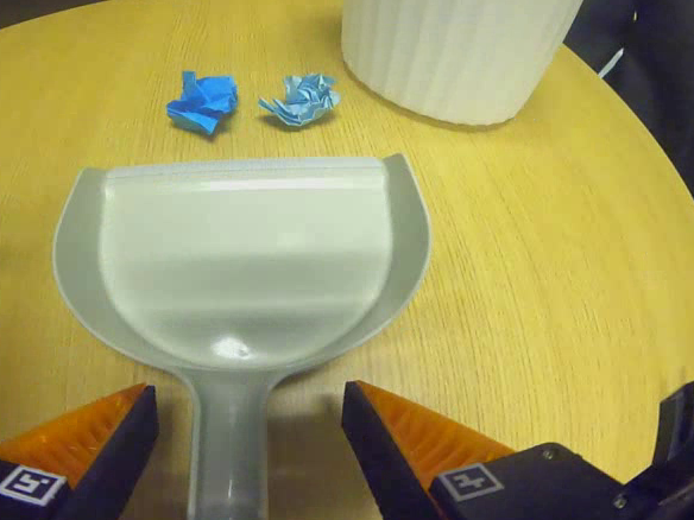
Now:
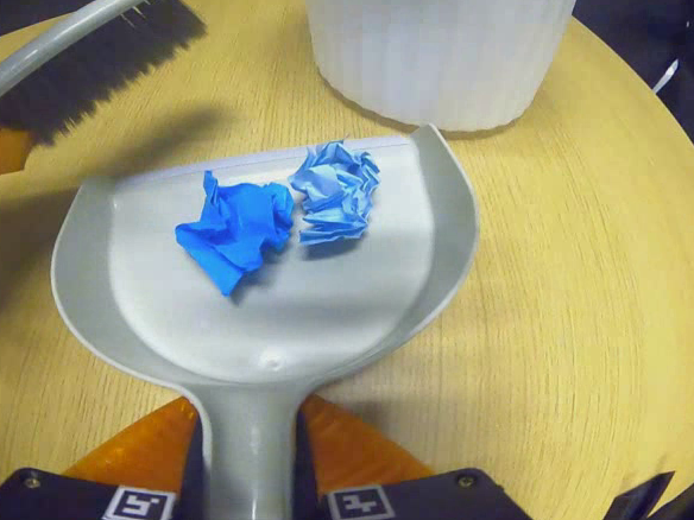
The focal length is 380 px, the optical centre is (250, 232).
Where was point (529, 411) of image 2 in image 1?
[574, 259]
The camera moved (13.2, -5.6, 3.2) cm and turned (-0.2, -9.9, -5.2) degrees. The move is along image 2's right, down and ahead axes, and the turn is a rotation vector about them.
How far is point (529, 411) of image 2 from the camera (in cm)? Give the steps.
Same point in image 1: (574, 259)
Lens distortion: too large to triangulate
Estimated depth ≈ 13.1 cm
